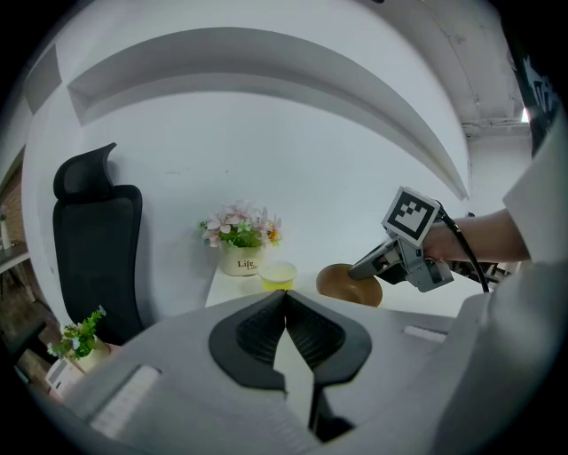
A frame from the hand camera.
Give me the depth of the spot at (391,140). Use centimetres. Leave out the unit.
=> 54.4
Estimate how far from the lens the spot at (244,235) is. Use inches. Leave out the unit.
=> 11.8
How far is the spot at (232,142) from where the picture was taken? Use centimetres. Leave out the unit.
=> 36.4
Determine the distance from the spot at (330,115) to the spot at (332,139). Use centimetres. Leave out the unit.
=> 10.7
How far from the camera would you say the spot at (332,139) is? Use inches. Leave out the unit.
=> 17.7
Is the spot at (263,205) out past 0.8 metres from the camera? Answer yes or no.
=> no
